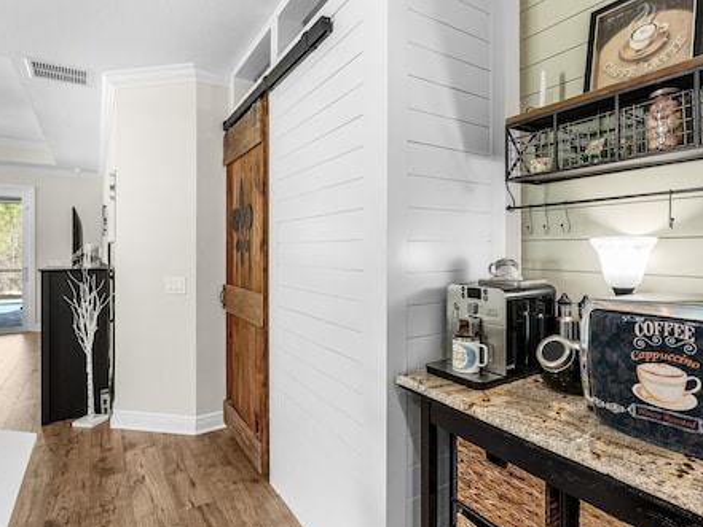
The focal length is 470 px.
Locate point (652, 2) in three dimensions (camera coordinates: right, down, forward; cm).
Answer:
(90, -78, 134)

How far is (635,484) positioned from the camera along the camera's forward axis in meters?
0.87

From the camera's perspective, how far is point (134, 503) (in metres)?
2.49

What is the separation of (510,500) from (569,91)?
133 cm

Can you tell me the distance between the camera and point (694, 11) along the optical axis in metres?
1.24

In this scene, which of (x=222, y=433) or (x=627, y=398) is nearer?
(x=627, y=398)

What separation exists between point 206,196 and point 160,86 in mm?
848

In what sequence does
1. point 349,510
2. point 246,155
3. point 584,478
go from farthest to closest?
point 246,155 → point 349,510 → point 584,478

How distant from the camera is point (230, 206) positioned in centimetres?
346

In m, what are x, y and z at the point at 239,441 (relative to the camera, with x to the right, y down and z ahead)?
(-0.73, 1.17, 3.18)

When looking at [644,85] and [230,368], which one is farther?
[230,368]

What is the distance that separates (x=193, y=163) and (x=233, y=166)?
0.32 metres

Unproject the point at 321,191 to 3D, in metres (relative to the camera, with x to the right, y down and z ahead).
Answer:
(-0.13, -0.31, 2.04)

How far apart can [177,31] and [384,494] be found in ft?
8.98

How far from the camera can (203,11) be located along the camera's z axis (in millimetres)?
2604

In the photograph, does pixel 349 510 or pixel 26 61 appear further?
pixel 26 61

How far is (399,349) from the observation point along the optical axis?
5.23 ft

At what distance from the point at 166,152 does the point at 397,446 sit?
2778mm

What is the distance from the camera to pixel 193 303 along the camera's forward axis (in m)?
3.47

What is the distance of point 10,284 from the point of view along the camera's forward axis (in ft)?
24.8

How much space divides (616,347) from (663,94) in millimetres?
694

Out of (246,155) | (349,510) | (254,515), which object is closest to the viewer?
(349,510)

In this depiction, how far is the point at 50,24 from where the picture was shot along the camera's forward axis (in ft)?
9.06
